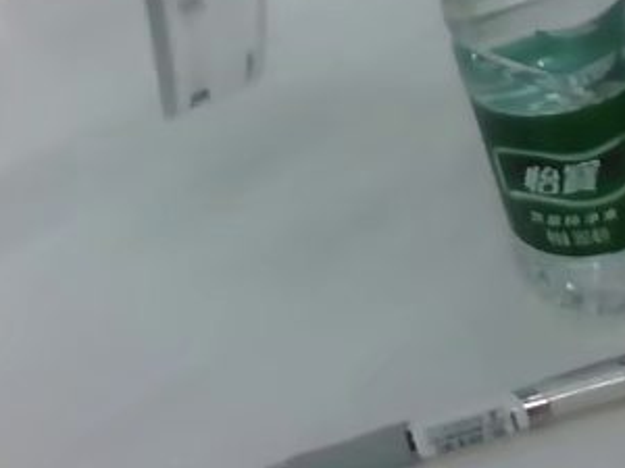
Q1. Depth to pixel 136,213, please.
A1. about 54.1 cm

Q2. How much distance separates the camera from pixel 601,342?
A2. about 39.1 cm

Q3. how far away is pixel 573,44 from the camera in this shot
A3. about 33.8 cm

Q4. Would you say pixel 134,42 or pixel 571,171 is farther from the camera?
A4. pixel 134,42

